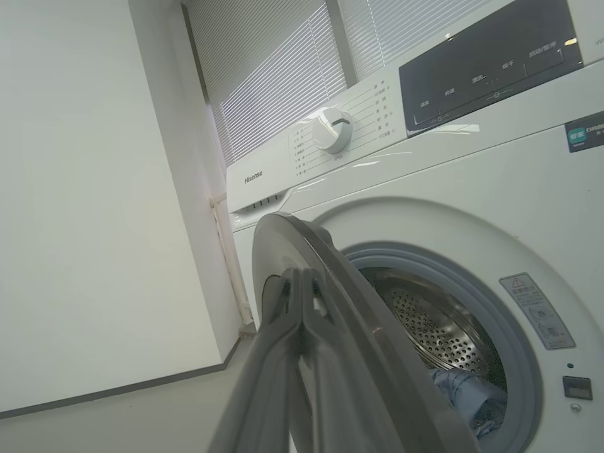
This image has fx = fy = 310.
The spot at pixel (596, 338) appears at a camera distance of 28 cm.
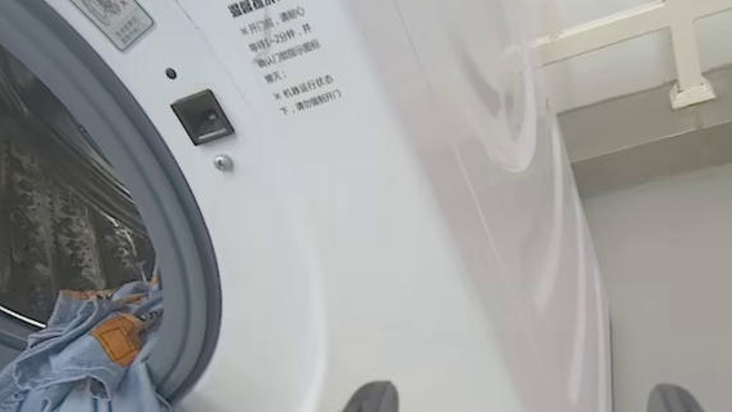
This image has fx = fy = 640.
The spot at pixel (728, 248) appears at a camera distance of 83 cm.
